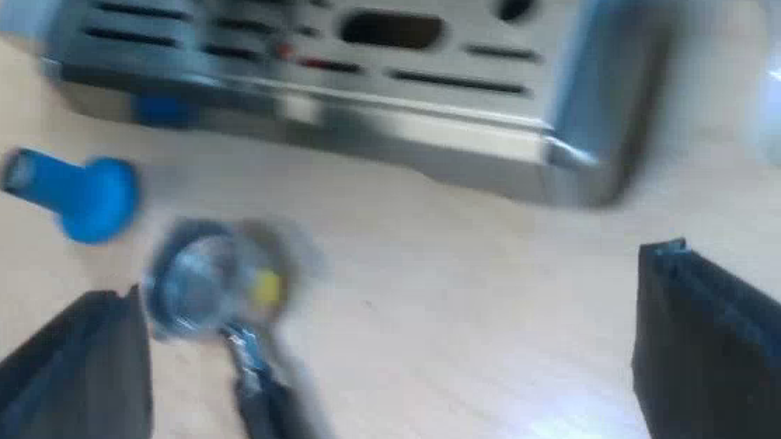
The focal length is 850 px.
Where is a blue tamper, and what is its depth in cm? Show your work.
Location: (75, 191)
Edges: (1, 190), (139, 205)
Span in the image = sqrt((139 - 1)^2 + (205 - 190)^2) = 139 px
Physical span: about 7.3 cm
Distance = focal length * physical span / span in the image = 850 * 7.3 / 139 = 44.6 cm
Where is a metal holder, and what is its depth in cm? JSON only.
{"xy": [208, 282], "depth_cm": 41.9}
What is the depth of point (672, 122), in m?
0.38
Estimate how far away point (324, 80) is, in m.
0.40
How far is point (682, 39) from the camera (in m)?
0.39
